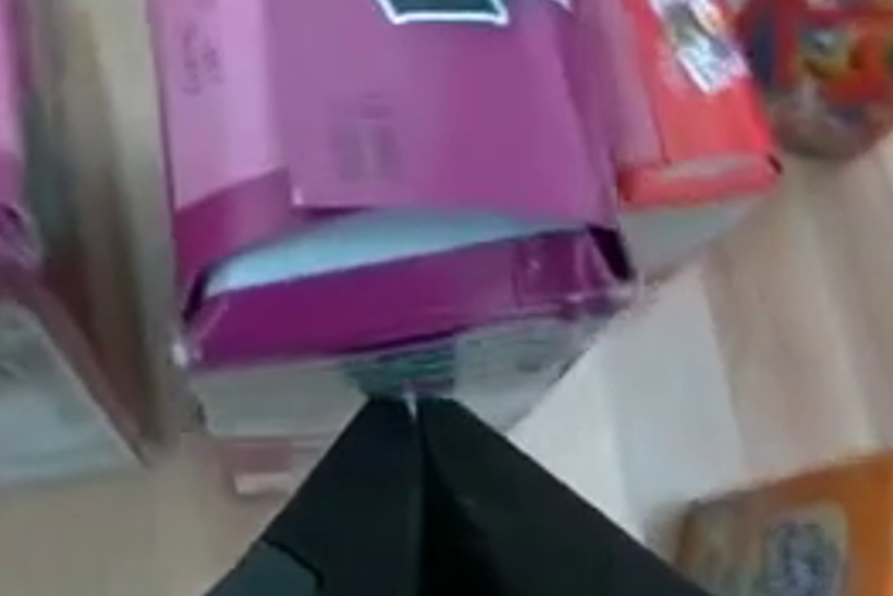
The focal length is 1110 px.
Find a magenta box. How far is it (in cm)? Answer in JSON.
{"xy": [393, 192], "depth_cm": 8.1}
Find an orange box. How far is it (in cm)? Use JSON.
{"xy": [891, 556], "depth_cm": 22.8}
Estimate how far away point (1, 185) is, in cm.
8.6
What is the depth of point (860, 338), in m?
0.36
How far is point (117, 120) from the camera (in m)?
0.22
